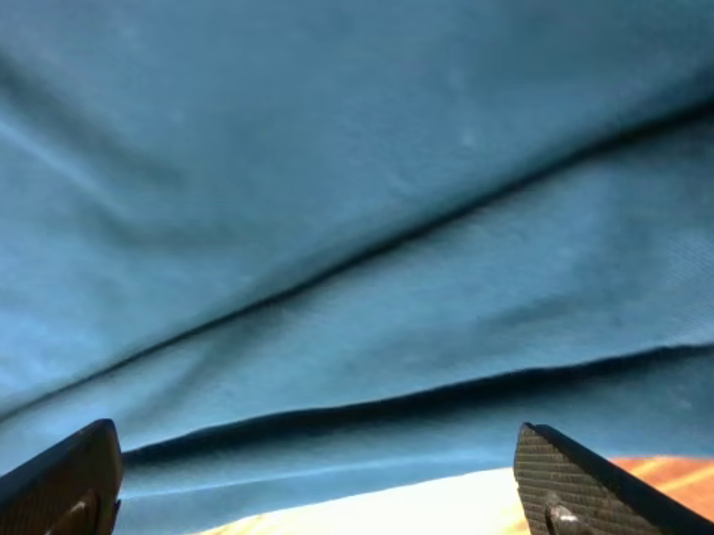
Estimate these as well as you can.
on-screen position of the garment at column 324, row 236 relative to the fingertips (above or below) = Above.
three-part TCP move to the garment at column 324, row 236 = Left: 0.002 m, up: 0.006 m, forward: 0.099 m.
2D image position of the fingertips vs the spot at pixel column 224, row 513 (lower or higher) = Higher.
